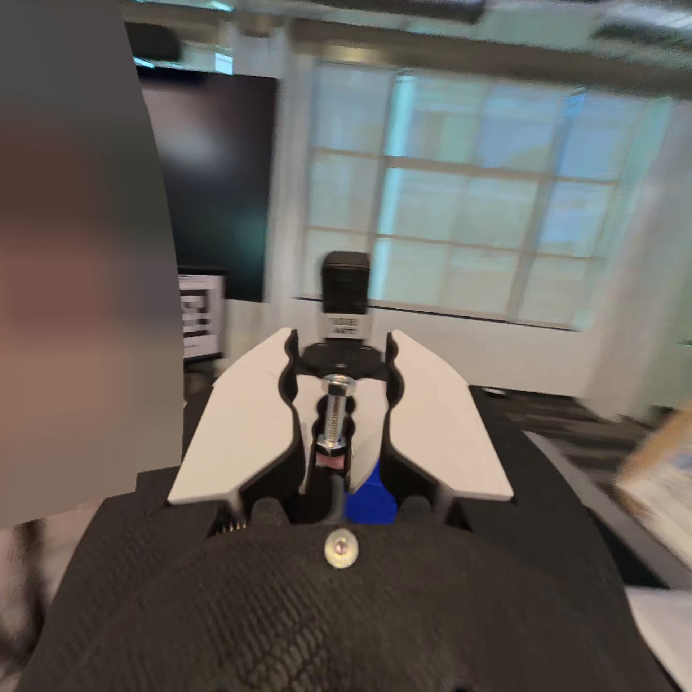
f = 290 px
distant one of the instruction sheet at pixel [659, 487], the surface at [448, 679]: The instruction sheet at pixel [659, 487]
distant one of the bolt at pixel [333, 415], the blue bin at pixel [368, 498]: The blue bin
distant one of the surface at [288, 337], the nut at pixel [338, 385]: The nut at pixel [338, 385]
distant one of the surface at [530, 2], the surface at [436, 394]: The surface at [530, 2]
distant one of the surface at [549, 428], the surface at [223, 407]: The surface at [549, 428]
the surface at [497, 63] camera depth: 239.2 cm
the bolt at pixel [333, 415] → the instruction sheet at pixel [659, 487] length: 48.4 cm
